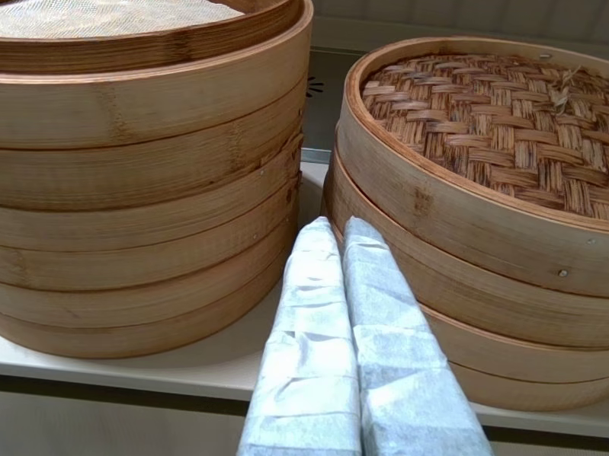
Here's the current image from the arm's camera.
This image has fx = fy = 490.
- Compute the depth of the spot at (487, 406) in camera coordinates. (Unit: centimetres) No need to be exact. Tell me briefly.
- The estimated depth of the spot at (487, 406) from the camera is 33 centimetres.
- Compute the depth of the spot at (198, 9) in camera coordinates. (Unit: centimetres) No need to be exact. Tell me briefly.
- The estimated depth of the spot at (198, 9) from the camera is 35 centimetres.
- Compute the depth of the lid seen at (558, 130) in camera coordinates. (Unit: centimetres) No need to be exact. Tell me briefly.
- The estimated depth of the lid seen at (558, 130) from the camera is 31 centimetres.
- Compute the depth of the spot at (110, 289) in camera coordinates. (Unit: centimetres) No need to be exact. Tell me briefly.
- The estimated depth of the spot at (110, 289) from the camera is 28 centimetres.
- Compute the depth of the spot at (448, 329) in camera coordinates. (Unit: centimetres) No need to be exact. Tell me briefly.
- The estimated depth of the spot at (448, 329) from the camera is 30 centimetres.
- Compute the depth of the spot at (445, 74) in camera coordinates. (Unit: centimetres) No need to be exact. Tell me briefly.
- The estimated depth of the spot at (445, 74) from the camera is 36 centimetres.
